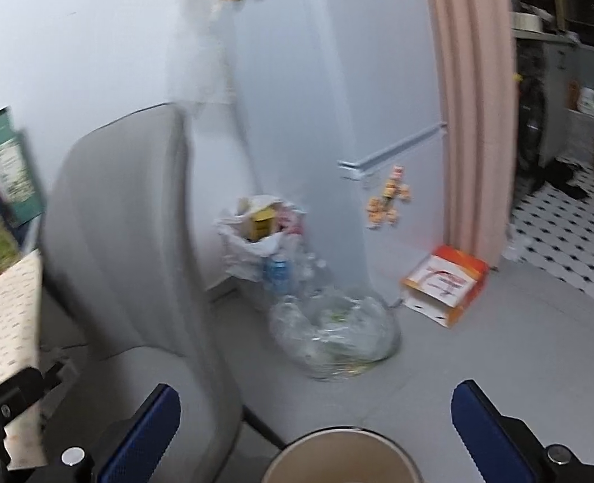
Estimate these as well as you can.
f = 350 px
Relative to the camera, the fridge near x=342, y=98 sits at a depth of 0.75 m.
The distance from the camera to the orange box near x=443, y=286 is 1.08 m.
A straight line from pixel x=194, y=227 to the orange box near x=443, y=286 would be 0.93 m long.
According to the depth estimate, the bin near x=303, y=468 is 0.49 m from the camera.
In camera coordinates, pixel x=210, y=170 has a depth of 1.21 m.
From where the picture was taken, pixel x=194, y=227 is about 1.27 m away.
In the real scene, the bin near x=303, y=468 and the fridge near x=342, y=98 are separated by 0.76 m, point to point.
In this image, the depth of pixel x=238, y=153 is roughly 1.24 m.
